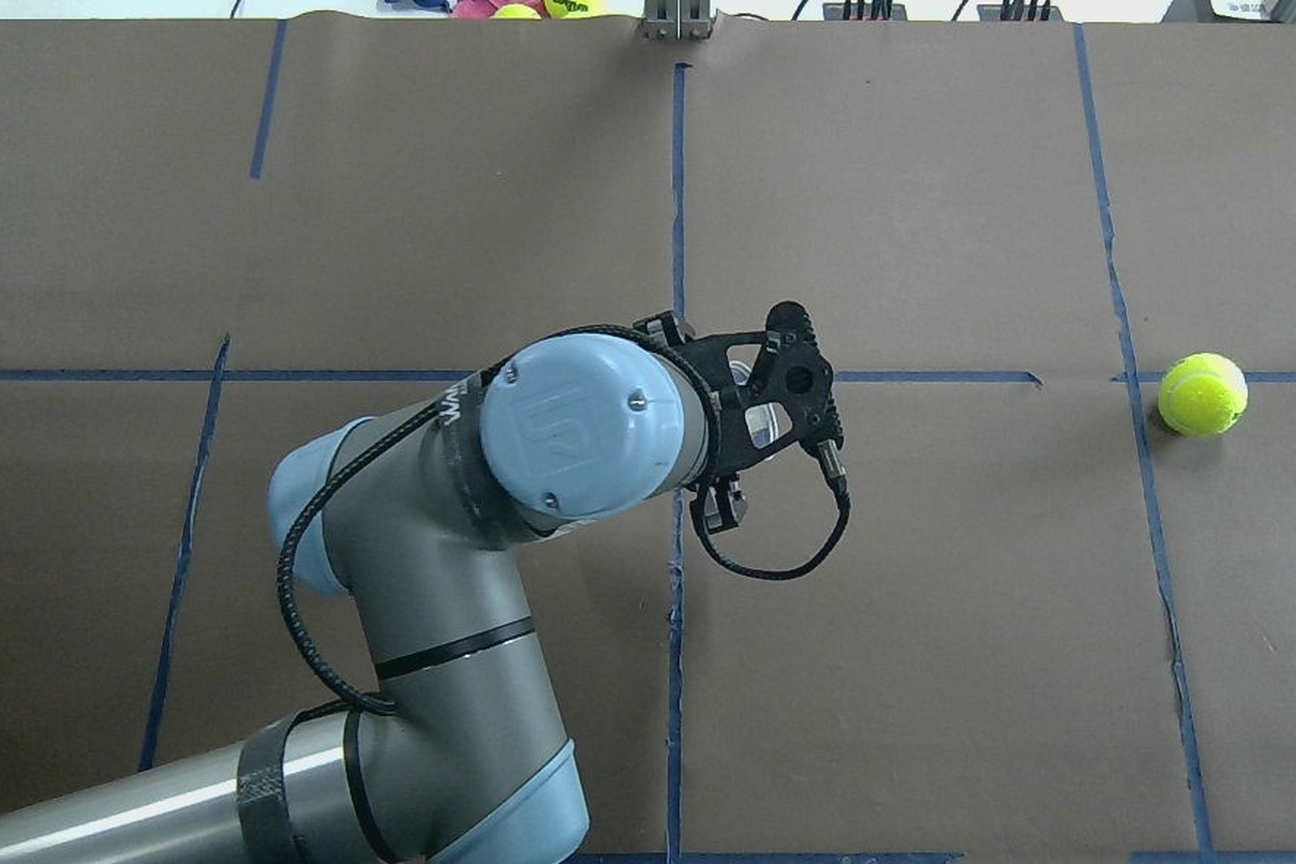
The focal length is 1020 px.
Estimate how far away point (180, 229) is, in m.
0.941
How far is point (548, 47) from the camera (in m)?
1.026
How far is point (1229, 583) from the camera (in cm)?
83.2
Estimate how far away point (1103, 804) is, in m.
0.771
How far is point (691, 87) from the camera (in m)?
1.016
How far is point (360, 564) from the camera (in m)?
0.461
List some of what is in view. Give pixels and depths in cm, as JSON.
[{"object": "aluminium frame post", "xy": [677, 5], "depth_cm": 99.1}]
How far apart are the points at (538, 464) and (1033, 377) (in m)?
0.607
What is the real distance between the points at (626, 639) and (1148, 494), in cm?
45.3
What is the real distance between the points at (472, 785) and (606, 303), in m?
0.566
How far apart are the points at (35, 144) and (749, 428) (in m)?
0.843
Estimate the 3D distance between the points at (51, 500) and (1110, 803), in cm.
88.3
